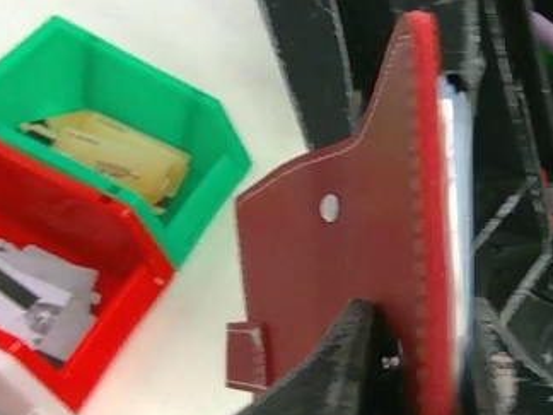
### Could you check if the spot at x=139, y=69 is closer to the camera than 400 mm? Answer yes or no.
No

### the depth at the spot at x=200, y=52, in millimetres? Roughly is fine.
721 mm

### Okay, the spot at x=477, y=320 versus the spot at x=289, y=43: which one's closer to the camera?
The spot at x=477, y=320

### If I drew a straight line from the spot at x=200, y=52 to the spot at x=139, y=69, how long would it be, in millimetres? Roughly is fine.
136 mm

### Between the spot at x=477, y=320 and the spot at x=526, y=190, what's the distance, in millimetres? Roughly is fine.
93 mm

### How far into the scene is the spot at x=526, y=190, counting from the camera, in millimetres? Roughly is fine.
201 mm

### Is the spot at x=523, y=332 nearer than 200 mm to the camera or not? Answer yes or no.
No

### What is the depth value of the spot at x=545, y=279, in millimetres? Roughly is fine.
642 mm

